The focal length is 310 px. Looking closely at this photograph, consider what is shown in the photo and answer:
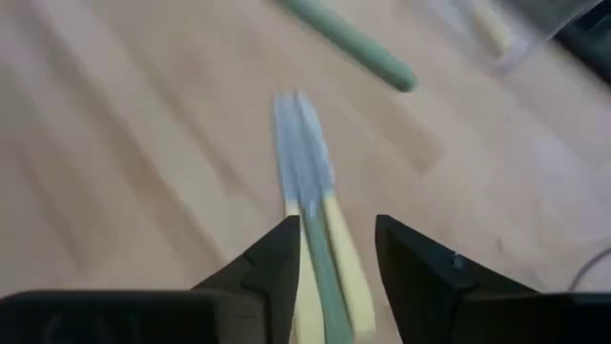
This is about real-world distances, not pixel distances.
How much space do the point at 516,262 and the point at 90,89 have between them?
1.372 feet

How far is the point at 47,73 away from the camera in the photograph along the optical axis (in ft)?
0.843

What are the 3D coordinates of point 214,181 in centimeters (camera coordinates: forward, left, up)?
(25.6, 7.6, -0.6)

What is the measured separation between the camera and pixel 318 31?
358mm

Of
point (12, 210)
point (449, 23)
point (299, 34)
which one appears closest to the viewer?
point (12, 210)

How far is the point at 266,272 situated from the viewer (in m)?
0.065

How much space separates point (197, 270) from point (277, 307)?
181mm

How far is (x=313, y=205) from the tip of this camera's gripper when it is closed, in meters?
0.157

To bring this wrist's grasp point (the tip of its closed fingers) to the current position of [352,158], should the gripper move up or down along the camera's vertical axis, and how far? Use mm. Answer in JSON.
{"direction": "up", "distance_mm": 33}

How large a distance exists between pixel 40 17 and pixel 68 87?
81mm

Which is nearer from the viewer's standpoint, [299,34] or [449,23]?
[299,34]

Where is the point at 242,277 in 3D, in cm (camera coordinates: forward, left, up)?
(6.3, 1.3, -2.1)

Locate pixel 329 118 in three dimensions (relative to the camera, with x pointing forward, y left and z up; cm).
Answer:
(31.1, -2.3, 5.5)

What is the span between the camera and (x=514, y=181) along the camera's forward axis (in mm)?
338

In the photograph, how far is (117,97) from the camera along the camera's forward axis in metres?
0.264

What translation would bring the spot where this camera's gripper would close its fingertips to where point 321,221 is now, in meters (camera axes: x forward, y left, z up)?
(0.154, -0.001, -0.022)

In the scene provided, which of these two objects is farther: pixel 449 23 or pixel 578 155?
pixel 449 23

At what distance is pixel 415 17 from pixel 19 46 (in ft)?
1.419

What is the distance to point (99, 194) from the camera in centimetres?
22.9

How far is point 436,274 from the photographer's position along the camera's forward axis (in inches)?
2.54

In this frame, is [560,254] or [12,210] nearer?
[12,210]

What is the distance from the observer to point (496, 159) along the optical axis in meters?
0.345

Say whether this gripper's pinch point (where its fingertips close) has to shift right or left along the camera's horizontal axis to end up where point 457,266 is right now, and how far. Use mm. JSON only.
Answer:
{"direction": "right", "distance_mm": 23}

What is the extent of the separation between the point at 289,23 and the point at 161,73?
154mm

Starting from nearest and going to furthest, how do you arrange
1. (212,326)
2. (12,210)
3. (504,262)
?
(212,326) < (12,210) < (504,262)

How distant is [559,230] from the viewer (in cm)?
32.4

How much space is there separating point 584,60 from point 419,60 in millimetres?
275
